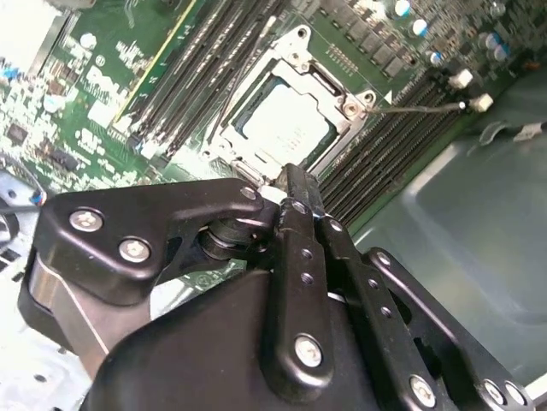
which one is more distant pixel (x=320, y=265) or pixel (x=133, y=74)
I think pixel (x=133, y=74).
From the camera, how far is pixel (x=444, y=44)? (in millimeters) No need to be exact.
I'd estimate 200mm.
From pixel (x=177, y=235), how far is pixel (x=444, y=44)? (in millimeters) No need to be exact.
It comes to 198mm.
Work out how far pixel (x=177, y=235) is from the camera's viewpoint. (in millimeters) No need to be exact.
91mm, roughly.
